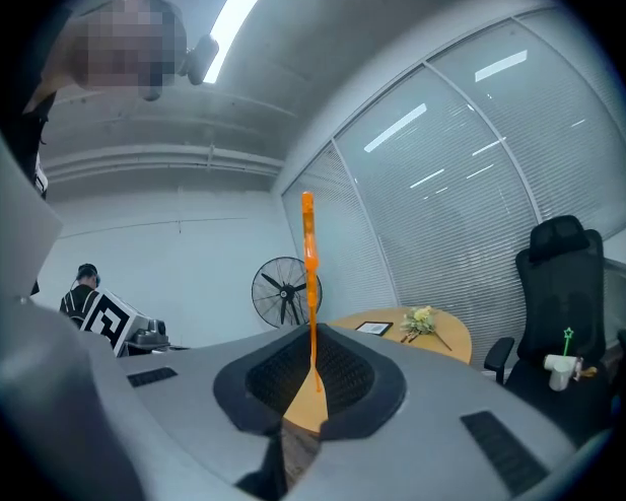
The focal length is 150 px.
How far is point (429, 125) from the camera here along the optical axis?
2.339 ft

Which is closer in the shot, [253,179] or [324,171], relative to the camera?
[324,171]

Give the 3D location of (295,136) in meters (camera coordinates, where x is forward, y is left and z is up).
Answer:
(1.756, 0.231, 1.525)

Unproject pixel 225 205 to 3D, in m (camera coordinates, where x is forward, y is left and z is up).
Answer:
(1.863, 1.180, 0.609)

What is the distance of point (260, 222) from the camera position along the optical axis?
2.070 meters

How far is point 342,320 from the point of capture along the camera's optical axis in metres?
1.126

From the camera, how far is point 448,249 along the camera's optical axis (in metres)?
0.794

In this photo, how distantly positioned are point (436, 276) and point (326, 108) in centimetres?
194.6

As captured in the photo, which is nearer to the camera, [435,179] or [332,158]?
[435,179]

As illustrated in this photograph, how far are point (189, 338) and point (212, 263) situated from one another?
2.819 feet

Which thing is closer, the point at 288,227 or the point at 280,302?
the point at 280,302

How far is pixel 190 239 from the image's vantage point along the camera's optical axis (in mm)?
1492

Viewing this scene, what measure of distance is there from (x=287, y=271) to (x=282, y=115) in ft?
7.251

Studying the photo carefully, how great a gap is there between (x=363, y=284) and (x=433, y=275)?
59.0 cm

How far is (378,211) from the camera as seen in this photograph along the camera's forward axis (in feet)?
3.751

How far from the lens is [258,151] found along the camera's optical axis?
212.9cm

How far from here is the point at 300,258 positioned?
1.983 meters

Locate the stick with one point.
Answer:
(311, 285)
